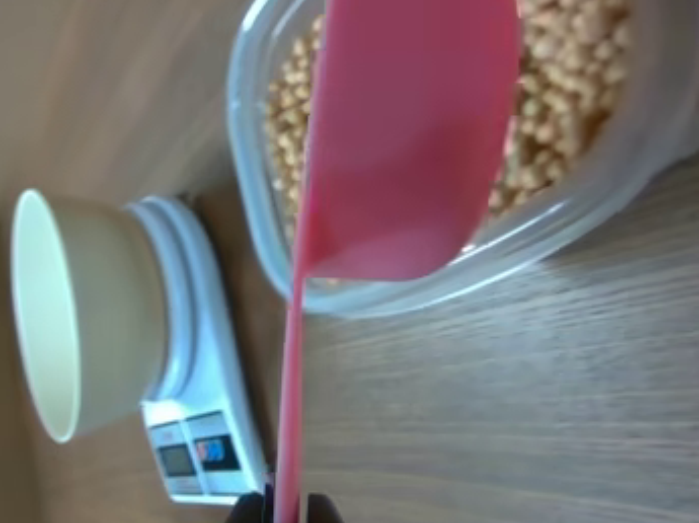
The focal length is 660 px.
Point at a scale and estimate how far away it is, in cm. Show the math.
Location: (205, 446)
Edges: (145, 198), (219, 504)
Size in pixels = √((219 − 145)² + (504 − 198)²) = 315 px
True size ≈ 21.2 cm
Depth = focal length × true size / size in pixels = 660 × 21.2 / 315 = 44.4 cm
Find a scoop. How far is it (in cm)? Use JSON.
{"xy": [418, 65], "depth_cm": 10.4}
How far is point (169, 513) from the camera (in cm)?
56.9
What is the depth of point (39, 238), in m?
0.479
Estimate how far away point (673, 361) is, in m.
0.193
